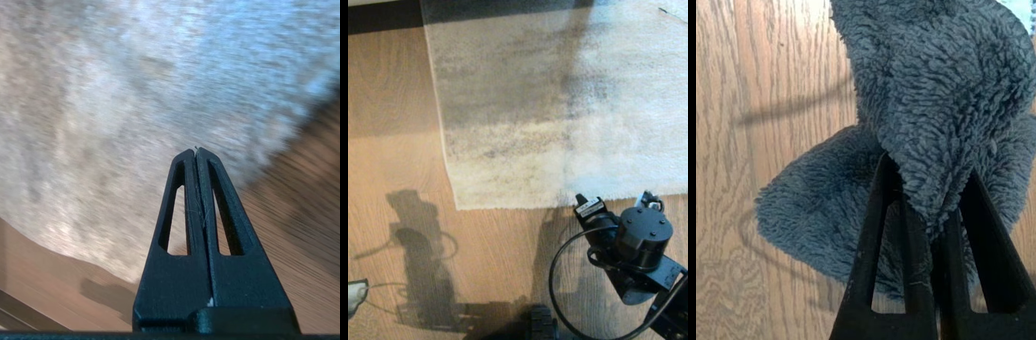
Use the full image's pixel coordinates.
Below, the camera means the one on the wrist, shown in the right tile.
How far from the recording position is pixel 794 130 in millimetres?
488

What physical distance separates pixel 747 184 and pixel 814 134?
0.291 ft

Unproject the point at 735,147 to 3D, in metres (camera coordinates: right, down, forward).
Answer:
(-0.127, -0.022, 0.498)

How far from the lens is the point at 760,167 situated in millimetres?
505

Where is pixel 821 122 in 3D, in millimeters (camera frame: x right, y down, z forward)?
(-43, -45, 484)

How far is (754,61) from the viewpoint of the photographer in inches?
18.28

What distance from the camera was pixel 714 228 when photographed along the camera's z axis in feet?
1.75

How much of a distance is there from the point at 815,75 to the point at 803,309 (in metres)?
0.27

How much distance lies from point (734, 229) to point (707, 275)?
0.227ft

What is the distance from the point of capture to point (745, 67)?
46.7 cm

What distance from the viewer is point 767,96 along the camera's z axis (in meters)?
0.48

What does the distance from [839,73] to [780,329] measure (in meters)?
0.31

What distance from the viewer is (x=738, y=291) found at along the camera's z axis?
0.56 m

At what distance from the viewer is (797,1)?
0.44 metres

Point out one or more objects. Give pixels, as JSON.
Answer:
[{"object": "cloth", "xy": [927, 94]}]
